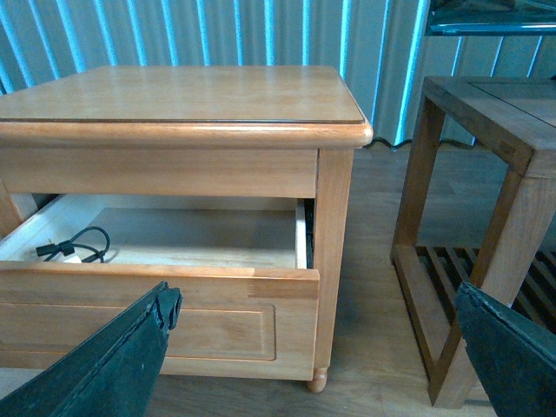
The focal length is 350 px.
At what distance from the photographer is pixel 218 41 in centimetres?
146.5

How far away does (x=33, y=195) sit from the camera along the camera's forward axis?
1.476 ft

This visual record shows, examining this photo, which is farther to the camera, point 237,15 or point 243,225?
point 237,15

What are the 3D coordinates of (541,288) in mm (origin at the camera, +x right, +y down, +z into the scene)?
(592, 172, 771)

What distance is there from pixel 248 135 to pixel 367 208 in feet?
2.881

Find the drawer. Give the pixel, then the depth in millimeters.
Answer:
[217,316], 319 millimeters

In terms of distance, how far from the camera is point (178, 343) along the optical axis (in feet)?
1.122

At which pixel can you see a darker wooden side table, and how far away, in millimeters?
(473, 130), 477 millimeters

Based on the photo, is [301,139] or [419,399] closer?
[301,139]

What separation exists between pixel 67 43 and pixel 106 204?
132.8cm

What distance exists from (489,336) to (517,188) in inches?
14.20

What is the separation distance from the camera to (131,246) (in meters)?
0.500

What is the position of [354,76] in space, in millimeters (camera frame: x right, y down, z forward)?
(330, -592, 1492)

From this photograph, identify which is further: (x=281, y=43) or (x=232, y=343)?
(x=281, y=43)

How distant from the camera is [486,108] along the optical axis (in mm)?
483

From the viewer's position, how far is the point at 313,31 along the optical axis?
141.8cm

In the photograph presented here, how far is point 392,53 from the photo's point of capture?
143.5cm

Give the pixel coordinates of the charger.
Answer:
(77, 242)

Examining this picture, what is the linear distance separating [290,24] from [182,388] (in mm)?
1363

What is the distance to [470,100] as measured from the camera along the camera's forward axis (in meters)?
0.524
